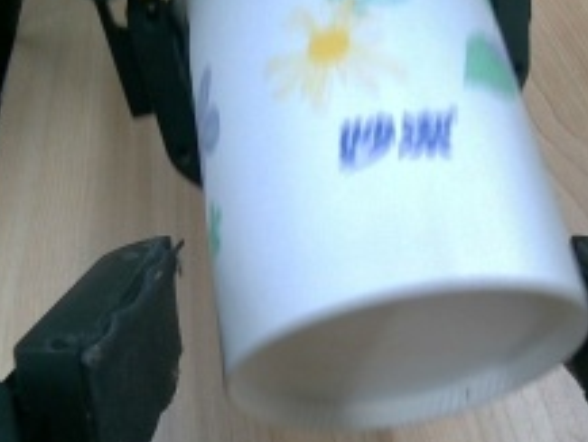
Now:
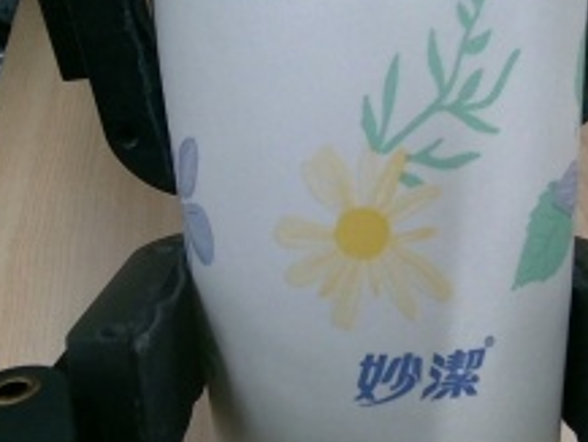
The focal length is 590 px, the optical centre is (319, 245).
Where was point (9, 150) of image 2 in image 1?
[13, 203]
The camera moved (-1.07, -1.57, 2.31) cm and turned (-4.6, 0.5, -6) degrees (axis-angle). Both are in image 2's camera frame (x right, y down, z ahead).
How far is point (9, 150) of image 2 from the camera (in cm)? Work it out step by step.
Match in image 1: (13, 203)
Lens distortion: small
Corrected for the turn = (13, 203) rotated by (4.6, -0.5, 6) degrees = (12, 122)
Disparity in y = 122 - 150 = -28 px
Pixels from centre = 122 - 245 = -123 px
Depth = (focal length × move down - pixels from centre × move ahead) / disparity = (590 × (-1.57) - (-123) × 2.31) / (-28) = (-926.3 - (-284.13)) / (-28) = -642.17 / (-28) = 22.9 cm
